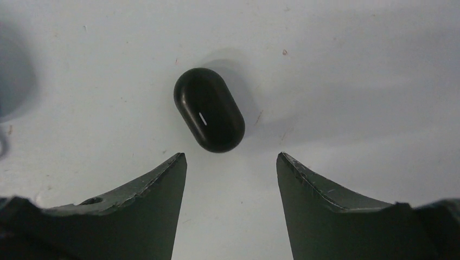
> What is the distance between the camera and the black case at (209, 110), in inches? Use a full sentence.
Measured from the camera, the black case at (209, 110) is 6.5 in away.
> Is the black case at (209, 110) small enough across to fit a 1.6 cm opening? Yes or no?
No
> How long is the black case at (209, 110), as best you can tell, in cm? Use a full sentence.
Physically, the black case at (209, 110) is about 6.6 cm in length.
